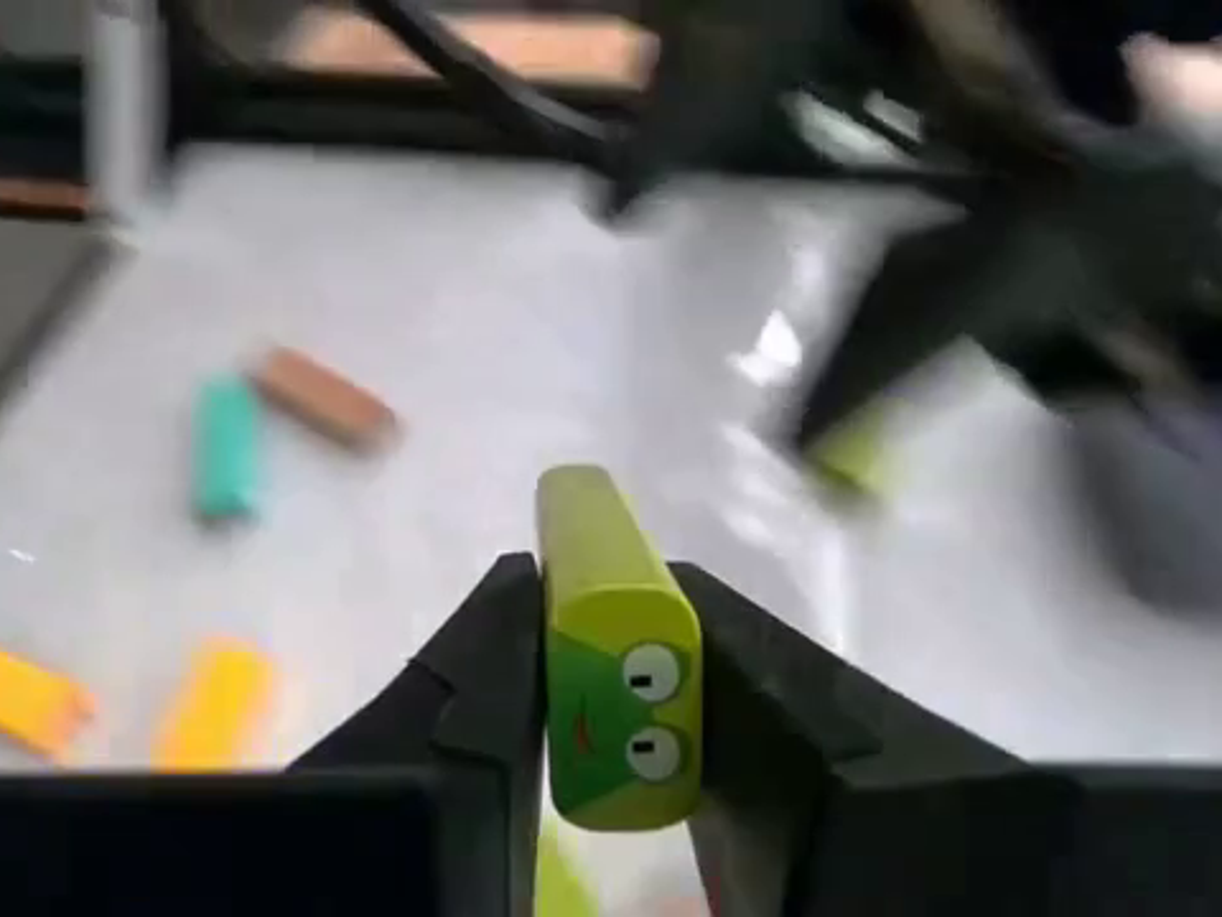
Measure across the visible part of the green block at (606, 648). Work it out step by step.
Real span ≈ 1.5 cm
Edge pixels: (545, 651), (700, 644)
Apparent span = sqrt((700 - 545)^2 + (651 - 644)^2) = 155 px
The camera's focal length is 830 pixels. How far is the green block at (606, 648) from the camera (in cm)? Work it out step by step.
Depth = focal length * real span / apparent span = 830 * 1.5 / 155 = 8.0 cm
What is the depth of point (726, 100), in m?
0.115
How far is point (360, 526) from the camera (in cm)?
36.1
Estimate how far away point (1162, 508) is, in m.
0.341
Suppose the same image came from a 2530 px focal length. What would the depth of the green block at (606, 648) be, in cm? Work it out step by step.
Depth = focal length * real span / apparent span = 2530 * 1.5 / 155 = 24.5 cm
